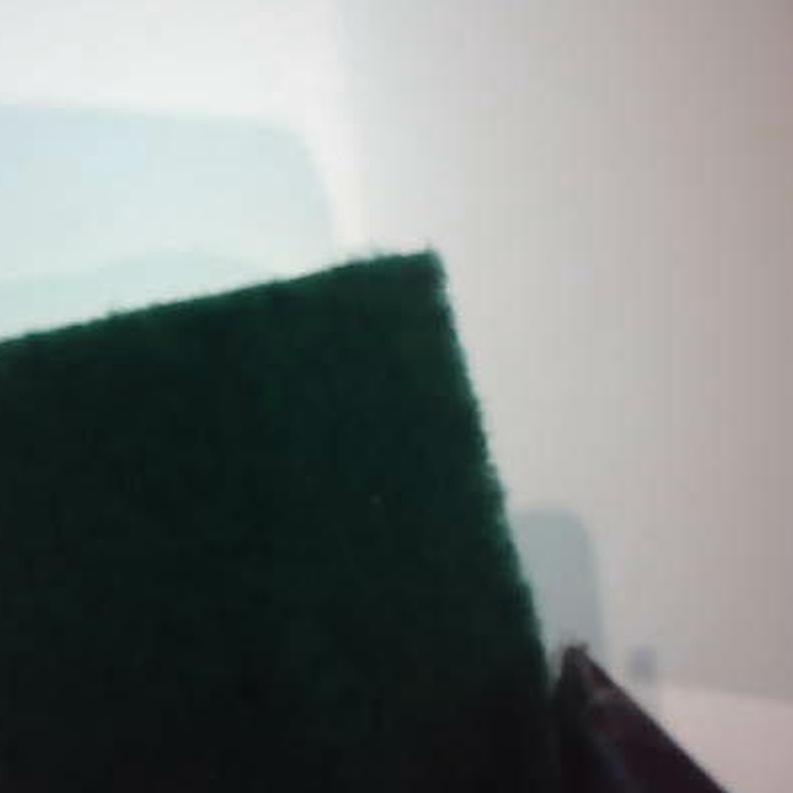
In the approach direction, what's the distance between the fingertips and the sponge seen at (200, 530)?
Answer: 0.007 metres
